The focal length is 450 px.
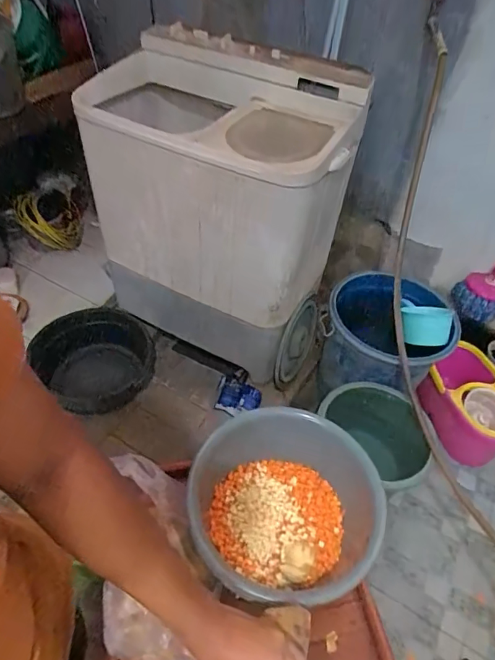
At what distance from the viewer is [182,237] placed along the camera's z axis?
3.902 ft

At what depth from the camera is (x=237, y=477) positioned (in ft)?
2.691

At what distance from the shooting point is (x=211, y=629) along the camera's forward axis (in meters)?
0.439

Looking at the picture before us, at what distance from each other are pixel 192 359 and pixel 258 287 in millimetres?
512

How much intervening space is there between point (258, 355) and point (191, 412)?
0.318 meters

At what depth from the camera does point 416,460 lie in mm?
1302

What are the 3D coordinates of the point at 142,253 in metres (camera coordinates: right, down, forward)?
(-0.311, -0.227, 1.327)

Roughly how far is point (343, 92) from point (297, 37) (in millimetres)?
585

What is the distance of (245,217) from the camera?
42.88 inches

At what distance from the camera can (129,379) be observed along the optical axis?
63.83 inches

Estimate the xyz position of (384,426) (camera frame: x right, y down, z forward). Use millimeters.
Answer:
(416, 294, 1358)

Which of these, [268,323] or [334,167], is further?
[268,323]

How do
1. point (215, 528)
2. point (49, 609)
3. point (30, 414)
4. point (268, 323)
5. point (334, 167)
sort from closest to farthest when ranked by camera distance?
point (30, 414) → point (49, 609) → point (215, 528) → point (334, 167) → point (268, 323)

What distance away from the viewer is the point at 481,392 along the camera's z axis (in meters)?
1.557

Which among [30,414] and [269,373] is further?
[269,373]

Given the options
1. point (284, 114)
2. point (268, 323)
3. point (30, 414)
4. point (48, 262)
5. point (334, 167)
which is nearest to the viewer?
point (30, 414)

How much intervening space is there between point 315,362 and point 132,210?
73.4cm

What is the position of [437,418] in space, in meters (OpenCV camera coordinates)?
(0.663, 0.310, 1.562)

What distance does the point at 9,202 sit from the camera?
6.370 feet

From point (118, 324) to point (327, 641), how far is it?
1.250 m

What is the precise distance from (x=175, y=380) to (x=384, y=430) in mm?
740

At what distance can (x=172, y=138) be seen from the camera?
3.355 ft

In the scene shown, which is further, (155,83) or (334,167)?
(155,83)
